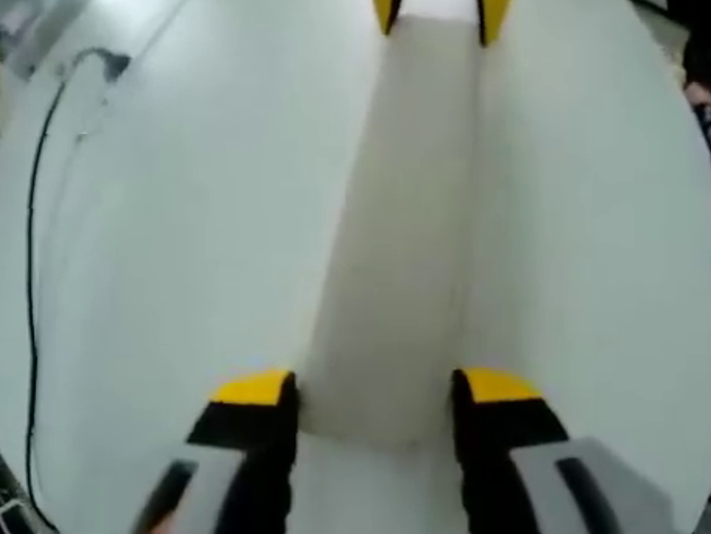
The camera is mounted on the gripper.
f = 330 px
Operator: Distance of the smooth white bench at (151, 249) from camera < 8 cm?
Robot: No
Operator: Has pixel (445, 492) got more than 9 cm of space between it and the camera?
Robot: Yes
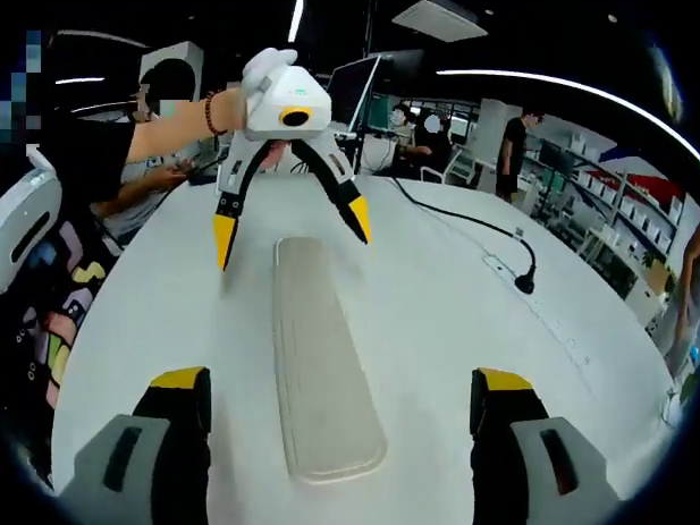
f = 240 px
Operator: Distance of pixel (475, 421) from camera < 12 cm?
Robot: Yes
Operator: Has the table at (436, 322) got more than 16 cm of space between it and the camera?
Robot: Yes
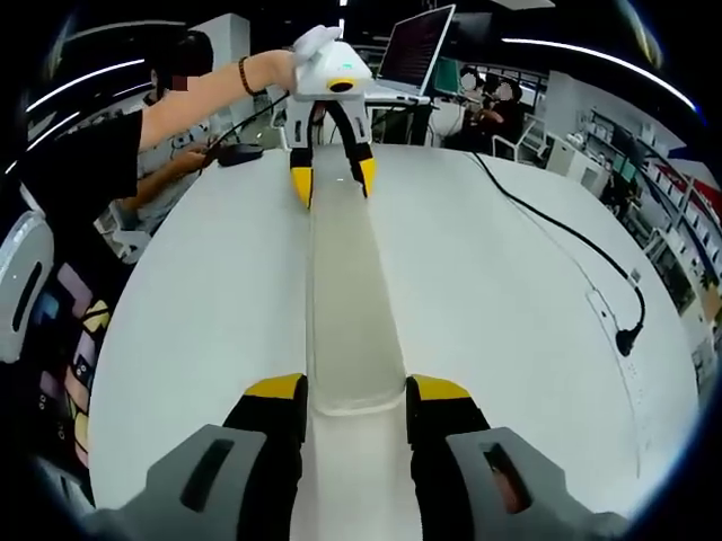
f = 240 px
Operator: Distance of pixel (446, 129) from camera < 300 cm?
Robot: Yes
Operator: Has pixel (342, 384) got more than 7.8 cm of space between it and the camera?
Robot: Yes
